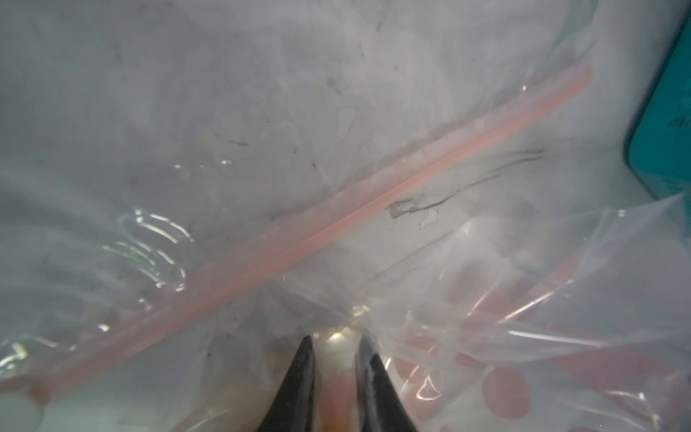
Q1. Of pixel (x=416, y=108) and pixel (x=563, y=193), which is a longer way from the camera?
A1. Pixel (x=563, y=193)

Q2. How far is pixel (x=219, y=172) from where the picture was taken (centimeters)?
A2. About 7.4 cm

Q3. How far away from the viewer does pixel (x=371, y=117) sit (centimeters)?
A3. About 8.7 cm

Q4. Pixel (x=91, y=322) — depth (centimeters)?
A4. About 7.1 cm

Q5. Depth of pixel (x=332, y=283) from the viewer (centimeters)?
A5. About 9.8 cm

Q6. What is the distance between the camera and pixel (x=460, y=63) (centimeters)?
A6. About 9.4 cm

